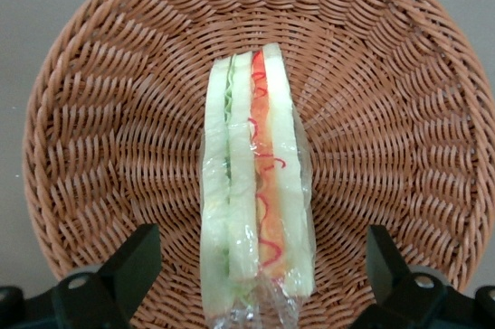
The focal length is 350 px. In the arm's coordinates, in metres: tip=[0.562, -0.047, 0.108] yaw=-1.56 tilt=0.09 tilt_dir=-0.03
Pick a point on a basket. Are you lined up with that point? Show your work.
Basket: at (393, 98)
Spot straight below the gripper: (266, 230)
Offset right in the picture ≈ 0.087 m
Offset up in the picture ≈ 0.058 m
Picture right, in the arm's axes = (cos(yaw), sin(yaw)) = (cos(-1.56), sin(-1.56)) = (0.011, -1.000)
Picture up, in the arm's axes = (-sin(yaw), cos(yaw)) = (1.000, 0.011)
Move = offset right · picture right + offset up · picture up = 0.087 · (0.011, -1.000) + 0.058 · (1.000, 0.011) = (0.059, -0.086) m
Target = tip + move = (0.562, -0.047) + (0.059, -0.086) = (0.621, -0.133) m
Distance to move = √(0.059² + (-0.086)²) = 0.104 m
Lined up (within 0.02 m)? 0.104 ≥ 0.02, so no
